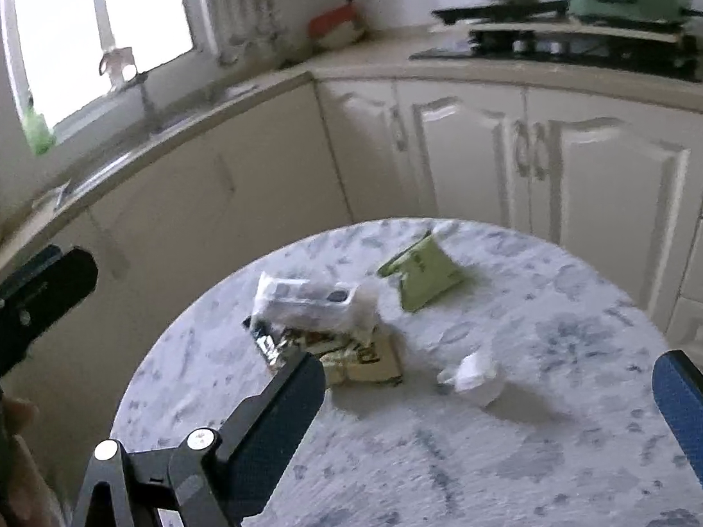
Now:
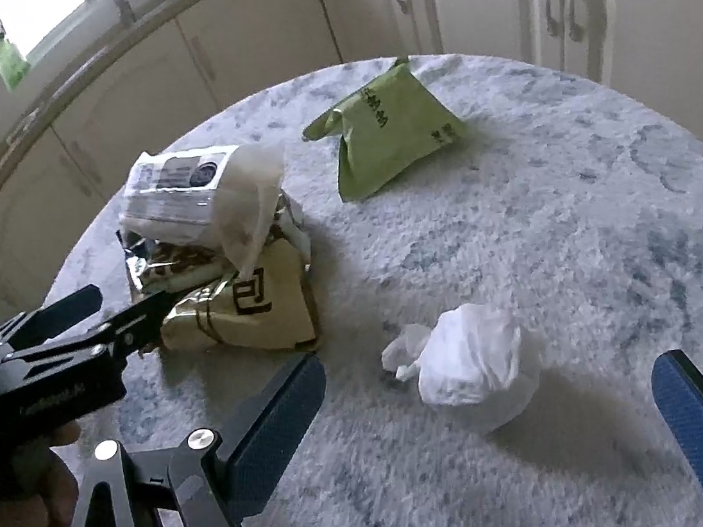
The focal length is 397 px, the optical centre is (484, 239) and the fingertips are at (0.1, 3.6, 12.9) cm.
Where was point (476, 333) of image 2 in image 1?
[479, 362]
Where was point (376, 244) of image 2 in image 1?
[424, 333]
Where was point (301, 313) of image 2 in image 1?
[392, 364]
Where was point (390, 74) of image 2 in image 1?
[425, 241]
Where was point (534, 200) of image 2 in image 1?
[503, 310]
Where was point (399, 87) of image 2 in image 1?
[430, 249]
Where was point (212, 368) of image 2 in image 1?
[339, 396]
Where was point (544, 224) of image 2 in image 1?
[508, 321]
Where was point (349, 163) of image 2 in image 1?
[405, 291]
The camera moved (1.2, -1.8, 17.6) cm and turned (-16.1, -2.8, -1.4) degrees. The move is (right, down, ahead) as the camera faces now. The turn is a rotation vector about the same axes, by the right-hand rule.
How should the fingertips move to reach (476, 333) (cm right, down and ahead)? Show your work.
In image 1: (479, 362)
Lens distortion: small
Without the rotation = (479, 362) rotated by (16.1, 2.8, 1.4) degrees = (497, 247)
Parallax in y = 247 − 333 = -86 px
Pixels from centre = 247 − 239 = 8 px
Depth = (focal length × move down − pixels from centre × move ahead) ÷ parallax = (397 × (-1.8) − 8 × 17.6) ÷ (-86) = (-714.6 − 140.8) ÷ (-86) = -855.4 ÷ (-86) = 9.9 cm
Right of the camera = (x − centre x) × depth ÷ focal length = (476 − 484) × 9.9 ÷ 397 = -0.2 cm
Down from the camera = (y − centre y) × depth ÷ focal length = (333 − 239) × 9.9 ÷ 397 = 2.3 cm
Offset = (right, down, depth) − fingertips = (-0.2, 2.3, 9.9) − (0.1, 3.6, 12.9) = (-0.3, -1.3, -3.0) cm
Is that point where the fingertips would close? no
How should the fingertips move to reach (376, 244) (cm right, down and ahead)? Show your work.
In image 1: (424, 333)
Lens distortion: small
Without the rotation = (424, 333) rotated by (16.1, 2.8, 1.4) degrees = (444, 218)
Parallax in x = 444 − 376 = 68 px
Pixels from centre = 444 − 484 = -40 px
Depth = (focal length × move right − pixels from centre × move ahead) ÷ parallax = (397 × 1.2 − (-40) × 17.6) ÷ 68 = (476.4 − (-704)) ÷ 68 = 1180.4 ÷ 68 = 17.4 cm
Right of the camera ≈ -4.9 cm
Down from the camera ≈ 0.2 cm
Offset = (right, down, depth) − fingertips = (-4.9, 0.2, 17.4) − (0.1, 3.6, 12.9) = (-5.0, -3.4, 4.5) cm
Is that point where the fingertips would close? no
